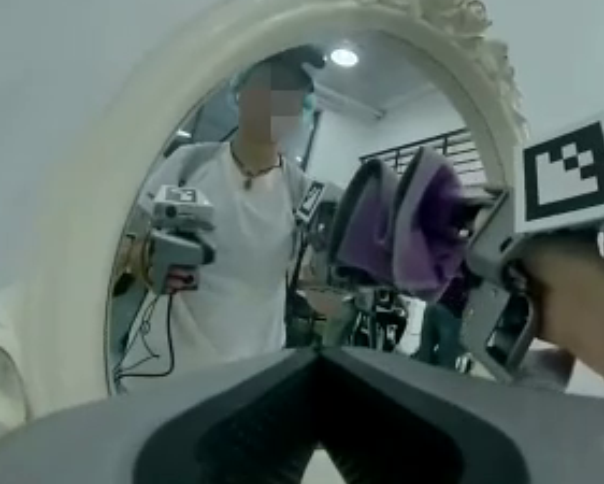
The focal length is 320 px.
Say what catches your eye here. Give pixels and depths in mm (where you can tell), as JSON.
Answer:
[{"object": "mirror", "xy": [74, 250]}, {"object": "cloth", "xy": [403, 222], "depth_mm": 261}]

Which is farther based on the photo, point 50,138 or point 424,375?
point 50,138

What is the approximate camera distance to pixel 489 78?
313 millimetres

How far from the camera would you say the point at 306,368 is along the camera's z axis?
10.2cm

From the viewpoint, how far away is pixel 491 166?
0.38 m

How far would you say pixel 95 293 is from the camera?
0.20m

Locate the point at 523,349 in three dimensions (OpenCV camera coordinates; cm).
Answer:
(13.8, 7.1, 17.9)

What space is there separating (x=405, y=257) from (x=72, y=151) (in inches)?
10.29

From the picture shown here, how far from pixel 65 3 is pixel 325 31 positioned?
0.682 ft

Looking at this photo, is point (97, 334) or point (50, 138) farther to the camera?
point (97, 334)

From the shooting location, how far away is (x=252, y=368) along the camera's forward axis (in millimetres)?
98

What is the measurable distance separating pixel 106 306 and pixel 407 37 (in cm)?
36.9

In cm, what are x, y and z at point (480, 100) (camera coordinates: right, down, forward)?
(21.7, -16.7, 33.7)

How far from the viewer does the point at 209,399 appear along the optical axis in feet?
0.26

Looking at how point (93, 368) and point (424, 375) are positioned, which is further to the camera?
point (93, 368)

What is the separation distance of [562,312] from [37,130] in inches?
13.76

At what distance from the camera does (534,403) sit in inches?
2.66

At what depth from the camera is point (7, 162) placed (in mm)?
164
